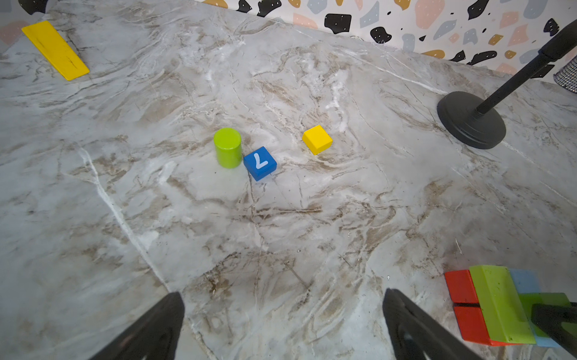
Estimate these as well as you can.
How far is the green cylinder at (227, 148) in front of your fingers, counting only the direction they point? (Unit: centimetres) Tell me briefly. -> Around 15.5 cm forward.
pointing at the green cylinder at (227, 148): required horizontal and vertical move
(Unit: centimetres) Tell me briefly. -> 6.0 cm to the left and 2.6 cm up, roughly.
